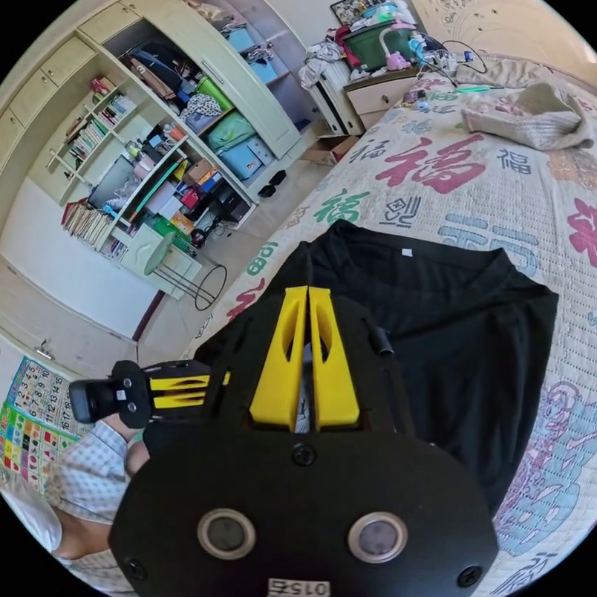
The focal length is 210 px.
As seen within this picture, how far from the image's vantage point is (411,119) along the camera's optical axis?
0.375 meters

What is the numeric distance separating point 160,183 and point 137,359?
5.690 feet

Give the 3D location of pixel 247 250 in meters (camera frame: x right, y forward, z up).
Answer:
(-0.356, 1.405, 0.333)

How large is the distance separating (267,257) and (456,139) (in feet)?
1.478

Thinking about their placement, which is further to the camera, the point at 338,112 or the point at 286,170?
the point at 286,170

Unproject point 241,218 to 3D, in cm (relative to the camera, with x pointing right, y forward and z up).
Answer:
(-48.5, 165.6, 67.5)

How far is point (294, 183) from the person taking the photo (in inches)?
60.01

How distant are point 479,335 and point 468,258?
84 millimetres

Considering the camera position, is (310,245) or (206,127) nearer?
(310,245)

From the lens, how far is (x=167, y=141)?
119.1cm

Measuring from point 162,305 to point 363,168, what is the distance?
2256 millimetres

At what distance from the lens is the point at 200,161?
4.308ft

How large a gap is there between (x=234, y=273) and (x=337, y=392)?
1381 mm

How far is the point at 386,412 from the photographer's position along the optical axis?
0.058m

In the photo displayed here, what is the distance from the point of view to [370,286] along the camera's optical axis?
22.6cm

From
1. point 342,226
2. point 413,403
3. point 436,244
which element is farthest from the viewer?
point 342,226

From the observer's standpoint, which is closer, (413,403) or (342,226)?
(413,403)

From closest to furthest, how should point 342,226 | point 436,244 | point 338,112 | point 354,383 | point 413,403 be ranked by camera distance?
point 354,383
point 413,403
point 436,244
point 342,226
point 338,112

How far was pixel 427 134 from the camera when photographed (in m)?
0.316

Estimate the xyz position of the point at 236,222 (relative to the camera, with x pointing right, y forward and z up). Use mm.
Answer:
(-538, 1684, 654)

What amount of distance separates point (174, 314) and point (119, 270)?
80.5cm

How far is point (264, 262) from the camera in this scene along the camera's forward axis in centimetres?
39.0

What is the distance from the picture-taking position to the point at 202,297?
1471 millimetres
